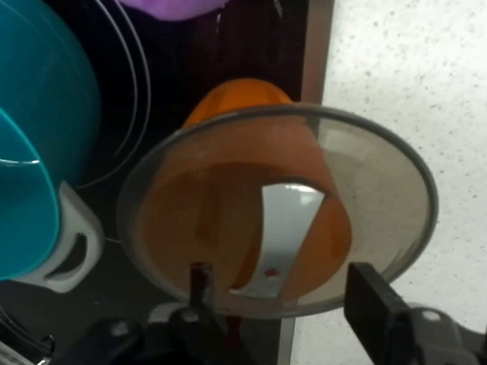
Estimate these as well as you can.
Q: If x increases rightward in the image, is the image x of the lid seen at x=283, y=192 minus the image x of the pale arched handle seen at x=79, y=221 positive or negative? Answer in JSON.
A: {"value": "positive"}
Q: To crop away whatever lies beyond the pale arched handle, on the side opposite the lid, which edge of the image would you trim, right or left? Answer in JSON.
A: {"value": "left"}
